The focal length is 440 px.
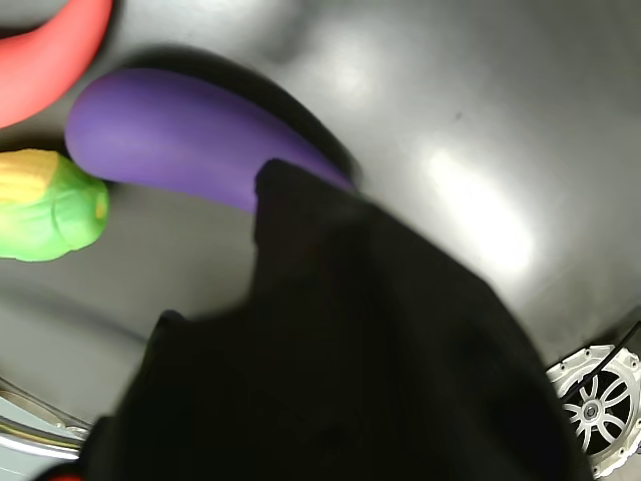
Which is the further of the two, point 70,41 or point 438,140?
point 438,140

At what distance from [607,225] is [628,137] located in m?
0.060

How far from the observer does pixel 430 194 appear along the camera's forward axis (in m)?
0.186

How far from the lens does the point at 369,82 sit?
5.88 inches

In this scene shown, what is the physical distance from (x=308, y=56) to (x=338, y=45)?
1.1 cm

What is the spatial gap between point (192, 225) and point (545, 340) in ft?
0.848

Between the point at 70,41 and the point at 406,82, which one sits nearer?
the point at 70,41

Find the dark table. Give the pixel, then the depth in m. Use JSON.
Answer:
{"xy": [421, 90], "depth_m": 0.151}

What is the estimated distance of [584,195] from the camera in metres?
0.182

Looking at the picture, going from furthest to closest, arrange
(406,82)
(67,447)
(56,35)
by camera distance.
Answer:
(67,447) → (406,82) → (56,35)

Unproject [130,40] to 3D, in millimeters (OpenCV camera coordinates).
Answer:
(-67, -75, 134)

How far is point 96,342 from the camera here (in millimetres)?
284

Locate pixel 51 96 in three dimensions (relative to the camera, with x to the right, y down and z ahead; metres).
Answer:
(-0.094, -0.053, 0.125)

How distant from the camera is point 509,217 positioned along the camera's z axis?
194 mm

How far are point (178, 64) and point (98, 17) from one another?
0.039 m

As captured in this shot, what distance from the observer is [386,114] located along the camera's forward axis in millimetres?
159

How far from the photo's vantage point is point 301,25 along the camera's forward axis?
134mm

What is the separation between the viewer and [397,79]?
0.486ft
